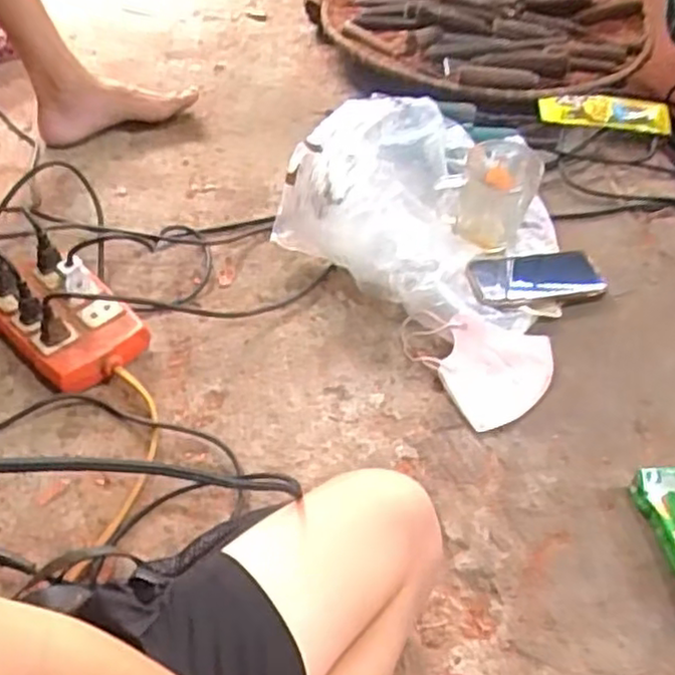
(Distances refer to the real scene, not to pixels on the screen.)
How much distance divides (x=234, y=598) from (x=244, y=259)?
1.641ft

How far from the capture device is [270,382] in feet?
2.318

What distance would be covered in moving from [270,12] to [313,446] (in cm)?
87.9

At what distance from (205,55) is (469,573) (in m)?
0.886

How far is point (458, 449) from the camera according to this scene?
0.660 m

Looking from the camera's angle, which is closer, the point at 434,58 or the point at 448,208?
the point at 448,208

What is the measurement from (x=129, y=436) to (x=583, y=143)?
0.676 metres

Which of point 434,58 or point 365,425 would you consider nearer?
point 365,425

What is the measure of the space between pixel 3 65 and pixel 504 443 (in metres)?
0.891

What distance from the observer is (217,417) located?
67.4cm

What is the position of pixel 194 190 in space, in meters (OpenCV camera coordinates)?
(-0.186, -0.190, 0.915)

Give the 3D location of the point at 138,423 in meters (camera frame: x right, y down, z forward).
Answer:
(-0.190, 0.082, 0.655)

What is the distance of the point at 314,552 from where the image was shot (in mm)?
434

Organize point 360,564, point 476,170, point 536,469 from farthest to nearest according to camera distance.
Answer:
point 476,170, point 536,469, point 360,564

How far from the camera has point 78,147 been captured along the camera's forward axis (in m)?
0.956

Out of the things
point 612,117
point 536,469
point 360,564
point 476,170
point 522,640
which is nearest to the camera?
point 360,564

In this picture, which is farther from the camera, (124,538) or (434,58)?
(434,58)

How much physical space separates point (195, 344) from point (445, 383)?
26.5 centimetres

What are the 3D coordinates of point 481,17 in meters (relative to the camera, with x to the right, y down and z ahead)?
(0.205, -0.456, 1.041)

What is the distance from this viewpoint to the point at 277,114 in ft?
3.360

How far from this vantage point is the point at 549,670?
1.728 ft

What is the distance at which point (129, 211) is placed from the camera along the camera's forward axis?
2.865 feet

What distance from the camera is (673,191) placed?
2.835ft
